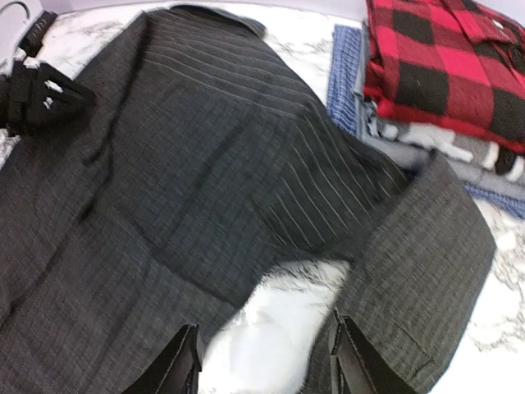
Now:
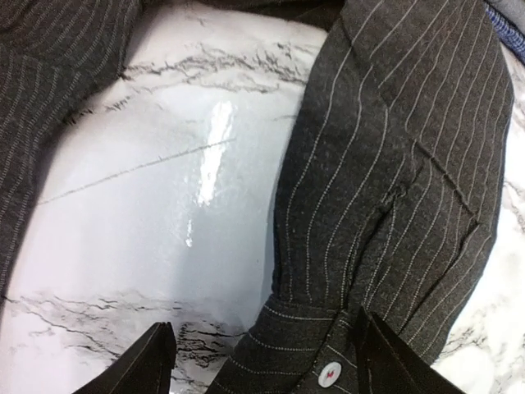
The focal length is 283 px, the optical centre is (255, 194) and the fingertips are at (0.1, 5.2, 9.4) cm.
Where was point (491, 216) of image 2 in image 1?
[447, 355]
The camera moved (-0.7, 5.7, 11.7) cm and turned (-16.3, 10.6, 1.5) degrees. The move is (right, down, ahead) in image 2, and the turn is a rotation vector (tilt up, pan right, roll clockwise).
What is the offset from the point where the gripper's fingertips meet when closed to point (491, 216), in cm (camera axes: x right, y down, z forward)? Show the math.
In image 1: (447, 355)
Lens distortion: significant, but it mostly cancels in the depth
Without the rotation = (447, 355) rotated by (16.3, -10.6, -1.5) degrees = (366, 248)
Disparity in x = 366 - 491 = -125 px
Pixels from centre = 366 - 255 = 111 px
Depth = (focal length · move right - pixels from centre · move ahead) / disparity = (283 · (-0.7) - 111 · 11.7) / (-125) = (-198.1 - 1298.7) / (-125) = -1496.8 / (-125) = 12.0 cm
Right of the camera ≈ 13.3 cm
Down from the camera ≈ 1.2 cm
From the fingertips = (right, down, depth) - fingertips = (13.3, 1.2, 12.0) - (0.1, 5.2, 9.4) = (13.2, -4.0, 2.6) cm
Between the fingers? no
